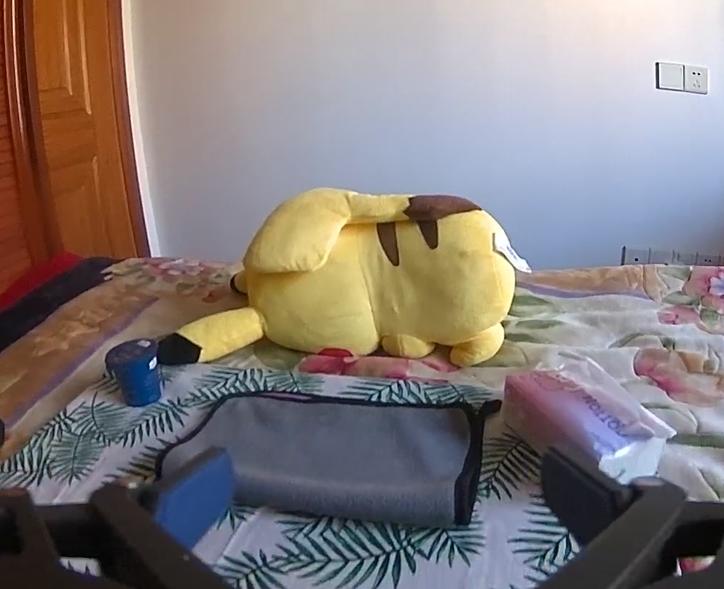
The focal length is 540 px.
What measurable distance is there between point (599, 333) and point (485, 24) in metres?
1.140

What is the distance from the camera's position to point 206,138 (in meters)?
1.890

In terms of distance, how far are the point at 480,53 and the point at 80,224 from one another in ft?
4.722

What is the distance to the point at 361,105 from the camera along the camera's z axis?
1.690 metres

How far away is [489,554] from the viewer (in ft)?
1.249

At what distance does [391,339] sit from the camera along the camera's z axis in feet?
2.451

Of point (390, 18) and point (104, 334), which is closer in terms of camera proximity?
point (104, 334)

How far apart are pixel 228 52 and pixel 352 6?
18.79 inches

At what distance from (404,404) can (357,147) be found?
4.314 feet

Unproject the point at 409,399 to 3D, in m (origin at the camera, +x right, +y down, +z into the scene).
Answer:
(0.054, 0.119, 0.608)

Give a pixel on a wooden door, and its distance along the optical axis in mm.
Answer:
(74,89), 1609 mm

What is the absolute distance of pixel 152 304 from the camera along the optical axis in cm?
93.4

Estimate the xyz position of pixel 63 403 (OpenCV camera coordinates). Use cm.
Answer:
(-41.2, 14.2, 64.9)

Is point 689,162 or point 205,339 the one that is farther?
point 689,162

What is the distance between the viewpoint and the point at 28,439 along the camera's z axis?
22.63 inches

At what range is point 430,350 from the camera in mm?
755

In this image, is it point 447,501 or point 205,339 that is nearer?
point 447,501

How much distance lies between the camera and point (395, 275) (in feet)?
2.389
